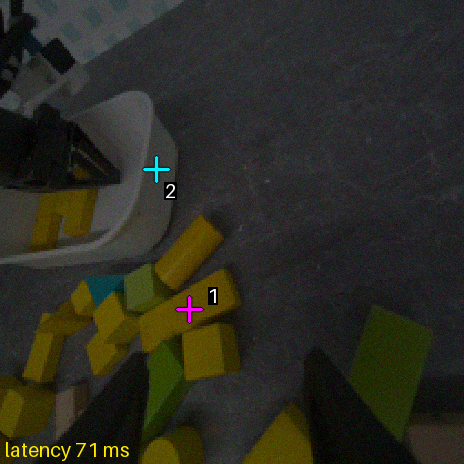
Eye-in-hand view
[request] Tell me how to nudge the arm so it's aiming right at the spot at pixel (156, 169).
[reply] Left 6.4 cm / up 2.2 cm.
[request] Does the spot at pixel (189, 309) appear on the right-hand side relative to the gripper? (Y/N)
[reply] N.
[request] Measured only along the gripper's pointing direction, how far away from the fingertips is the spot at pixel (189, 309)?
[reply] 9.8 cm.
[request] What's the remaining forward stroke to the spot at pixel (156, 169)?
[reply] 17.7 cm.
